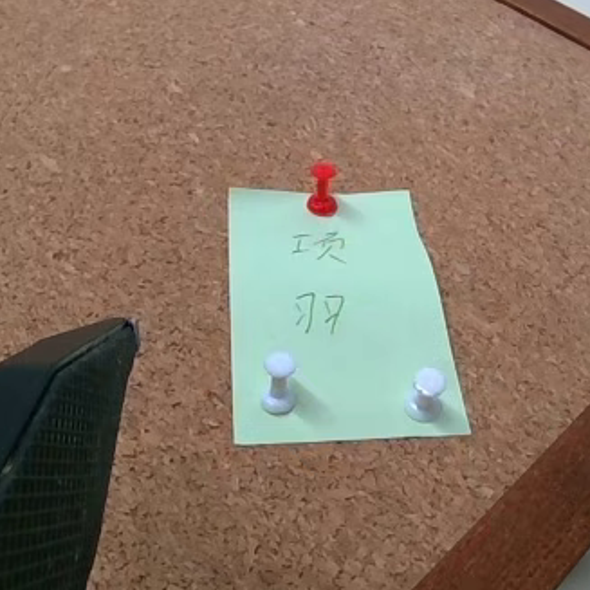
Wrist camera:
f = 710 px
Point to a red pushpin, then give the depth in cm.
(322, 186), 18.8 cm
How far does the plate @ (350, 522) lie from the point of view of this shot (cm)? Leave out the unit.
not in this picture
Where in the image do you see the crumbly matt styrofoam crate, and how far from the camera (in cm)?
not in this picture
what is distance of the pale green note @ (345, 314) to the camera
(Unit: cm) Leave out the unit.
16.8
